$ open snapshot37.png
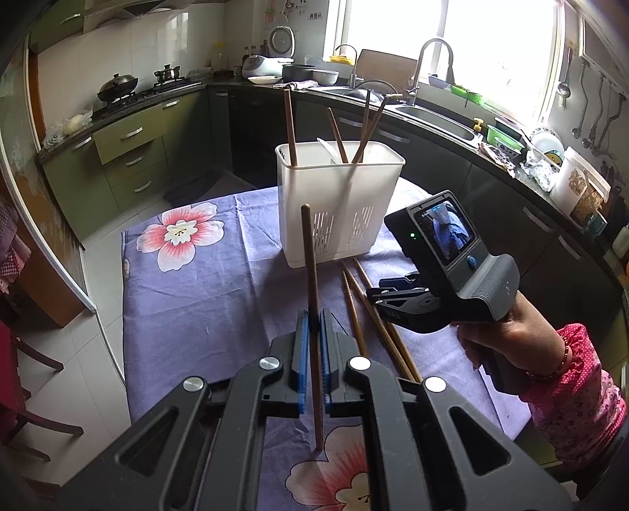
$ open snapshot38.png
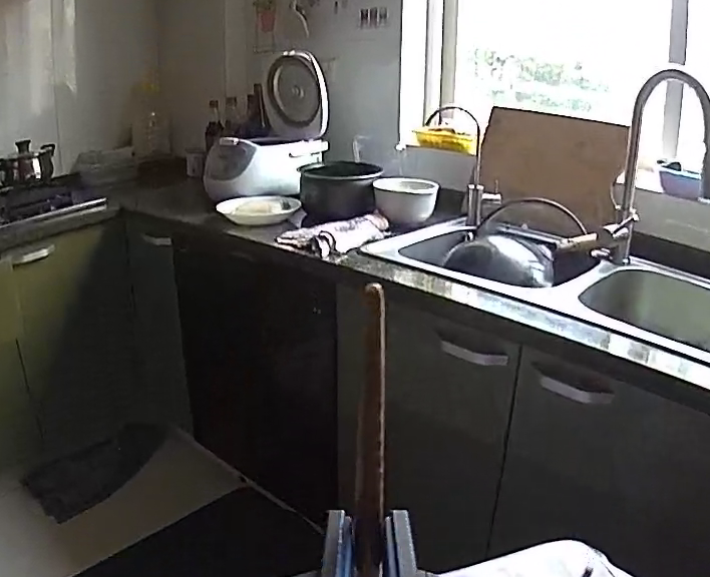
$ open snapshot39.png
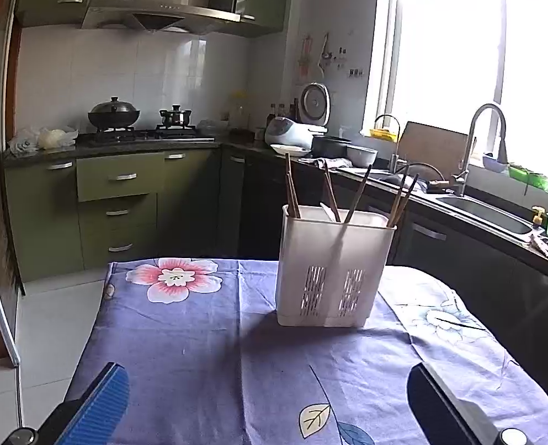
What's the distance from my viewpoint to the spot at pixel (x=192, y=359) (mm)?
374mm
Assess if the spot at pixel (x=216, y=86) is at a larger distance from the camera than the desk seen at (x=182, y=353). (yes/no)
yes
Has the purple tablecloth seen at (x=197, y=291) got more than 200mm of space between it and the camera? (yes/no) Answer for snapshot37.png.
yes
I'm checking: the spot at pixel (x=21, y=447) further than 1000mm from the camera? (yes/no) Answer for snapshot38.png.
yes
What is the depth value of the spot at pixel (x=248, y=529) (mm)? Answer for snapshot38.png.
1576mm
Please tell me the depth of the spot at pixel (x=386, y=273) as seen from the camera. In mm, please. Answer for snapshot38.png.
1120mm
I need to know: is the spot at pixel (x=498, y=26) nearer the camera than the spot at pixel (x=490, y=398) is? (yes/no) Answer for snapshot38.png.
no
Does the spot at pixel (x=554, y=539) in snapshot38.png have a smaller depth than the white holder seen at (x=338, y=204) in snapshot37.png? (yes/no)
no
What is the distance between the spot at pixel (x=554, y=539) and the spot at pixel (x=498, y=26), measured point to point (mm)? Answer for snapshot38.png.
1321mm
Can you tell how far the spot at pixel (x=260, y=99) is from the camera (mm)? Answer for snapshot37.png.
1098mm
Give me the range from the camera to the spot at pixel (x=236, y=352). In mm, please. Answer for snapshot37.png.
252mm
